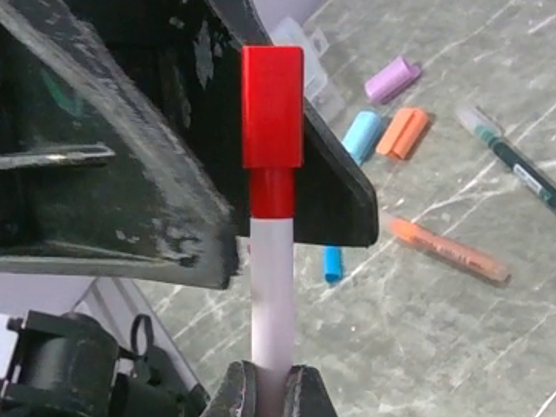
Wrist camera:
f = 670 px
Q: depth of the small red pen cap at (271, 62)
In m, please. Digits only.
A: 0.13
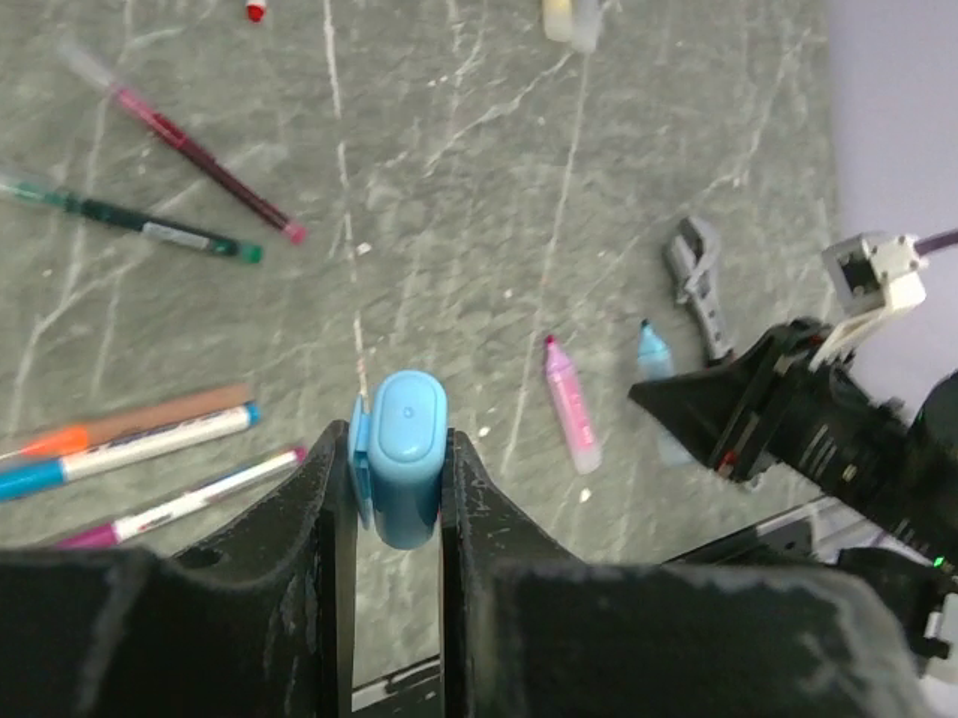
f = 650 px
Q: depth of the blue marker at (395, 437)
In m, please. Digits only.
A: 0.11
